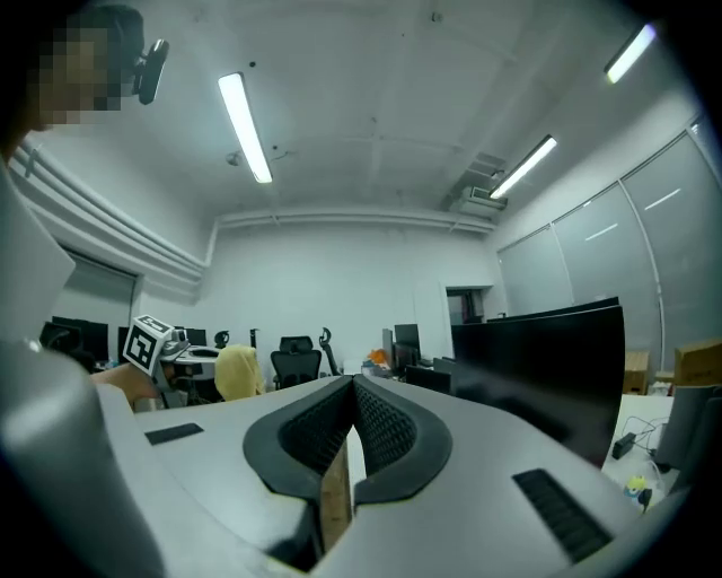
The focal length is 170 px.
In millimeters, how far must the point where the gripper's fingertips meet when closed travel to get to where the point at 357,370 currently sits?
1799

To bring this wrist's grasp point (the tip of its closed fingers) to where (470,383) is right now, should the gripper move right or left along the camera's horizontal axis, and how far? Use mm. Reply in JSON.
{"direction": "right", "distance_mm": 445}

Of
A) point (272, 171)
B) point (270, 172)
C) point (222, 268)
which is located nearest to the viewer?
point (270, 172)

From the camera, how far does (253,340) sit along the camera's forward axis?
1664mm

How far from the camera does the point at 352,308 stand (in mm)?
2427

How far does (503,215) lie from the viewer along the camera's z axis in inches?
93.25

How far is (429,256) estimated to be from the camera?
275.1 centimetres

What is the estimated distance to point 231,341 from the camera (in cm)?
212.0

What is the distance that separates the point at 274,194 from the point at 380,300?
7.593ft

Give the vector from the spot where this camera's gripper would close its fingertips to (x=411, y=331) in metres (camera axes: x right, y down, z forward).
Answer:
(0.543, 0.382, 1.610)

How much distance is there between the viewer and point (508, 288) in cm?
244.6

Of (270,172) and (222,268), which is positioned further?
(222,268)

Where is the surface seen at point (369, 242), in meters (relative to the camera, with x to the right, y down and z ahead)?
(0.155, -0.765, 2.686)

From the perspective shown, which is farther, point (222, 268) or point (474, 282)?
point (474, 282)

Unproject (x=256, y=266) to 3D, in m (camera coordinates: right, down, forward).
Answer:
(-1.598, -0.352, 2.405)

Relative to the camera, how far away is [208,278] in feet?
7.431

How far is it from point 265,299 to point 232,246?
1.146 meters

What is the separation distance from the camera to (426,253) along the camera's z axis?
276.0cm

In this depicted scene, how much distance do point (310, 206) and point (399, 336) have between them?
211.0cm

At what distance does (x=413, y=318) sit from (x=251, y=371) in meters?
2.497

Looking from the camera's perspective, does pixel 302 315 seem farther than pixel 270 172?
Yes

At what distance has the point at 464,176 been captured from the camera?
2321 mm

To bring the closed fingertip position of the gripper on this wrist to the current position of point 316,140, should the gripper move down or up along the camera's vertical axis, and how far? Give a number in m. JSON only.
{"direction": "up", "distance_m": 1.866}

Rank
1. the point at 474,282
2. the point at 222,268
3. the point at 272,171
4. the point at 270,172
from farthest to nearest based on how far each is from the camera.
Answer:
1. the point at 474,282
2. the point at 222,268
3. the point at 272,171
4. the point at 270,172

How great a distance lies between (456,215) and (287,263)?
2.853 meters

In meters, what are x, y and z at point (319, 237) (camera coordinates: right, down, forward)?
(-0.636, -0.828, 2.616)

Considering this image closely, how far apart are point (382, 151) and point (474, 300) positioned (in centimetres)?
299.2
